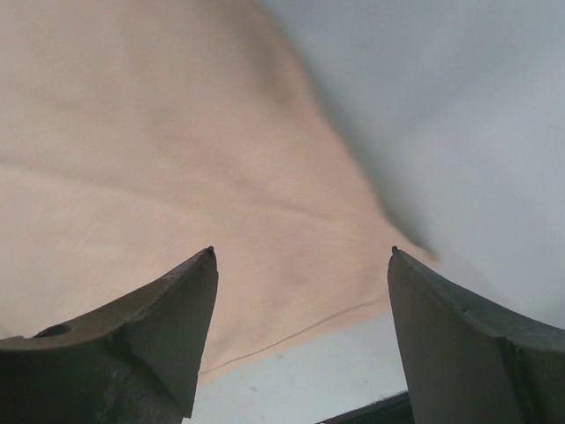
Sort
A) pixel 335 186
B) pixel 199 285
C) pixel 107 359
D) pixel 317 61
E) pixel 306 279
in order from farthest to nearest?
pixel 306 279 → pixel 335 186 → pixel 317 61 → pixel 199 285 → pixel 107 359

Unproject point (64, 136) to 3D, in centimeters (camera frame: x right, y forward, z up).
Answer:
(-14.9, 26.8, 5.2)

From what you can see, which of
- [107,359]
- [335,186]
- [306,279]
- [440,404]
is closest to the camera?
[107,359]

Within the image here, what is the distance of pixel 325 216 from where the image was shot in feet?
0.72

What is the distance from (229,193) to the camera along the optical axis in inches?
9.34

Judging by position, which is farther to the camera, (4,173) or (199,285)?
(4,173)

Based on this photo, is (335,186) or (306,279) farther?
(306,279)

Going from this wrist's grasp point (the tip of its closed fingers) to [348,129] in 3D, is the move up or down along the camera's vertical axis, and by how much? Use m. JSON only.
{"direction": "up", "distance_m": 0.058}

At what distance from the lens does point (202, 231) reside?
262 millimetres

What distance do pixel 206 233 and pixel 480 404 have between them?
21.2cm

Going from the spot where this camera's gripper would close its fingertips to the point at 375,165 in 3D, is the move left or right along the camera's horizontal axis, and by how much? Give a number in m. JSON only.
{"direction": "right", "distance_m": 0.040}

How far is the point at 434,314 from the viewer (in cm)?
9.4

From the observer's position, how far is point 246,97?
203 mm

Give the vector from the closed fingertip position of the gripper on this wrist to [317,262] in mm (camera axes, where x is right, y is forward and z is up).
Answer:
(14, 88, -15)

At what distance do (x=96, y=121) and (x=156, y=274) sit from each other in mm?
120

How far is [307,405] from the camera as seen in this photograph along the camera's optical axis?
1.026ft

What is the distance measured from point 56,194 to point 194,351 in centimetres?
23.9

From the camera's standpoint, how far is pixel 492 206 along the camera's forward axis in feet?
0.59

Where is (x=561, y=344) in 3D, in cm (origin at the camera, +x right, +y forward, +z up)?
(4.5, 5.8, -2.2)

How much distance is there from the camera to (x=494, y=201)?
0.586 feet

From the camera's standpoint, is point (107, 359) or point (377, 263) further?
point (377, 263)

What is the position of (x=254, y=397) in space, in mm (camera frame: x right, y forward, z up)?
(-24, 336, -164)

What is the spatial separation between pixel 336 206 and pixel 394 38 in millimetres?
90

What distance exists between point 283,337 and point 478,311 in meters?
0.22

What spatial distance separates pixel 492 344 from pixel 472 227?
13.8 cm

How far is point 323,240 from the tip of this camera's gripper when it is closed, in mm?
80

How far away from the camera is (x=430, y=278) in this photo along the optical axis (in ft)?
0.35
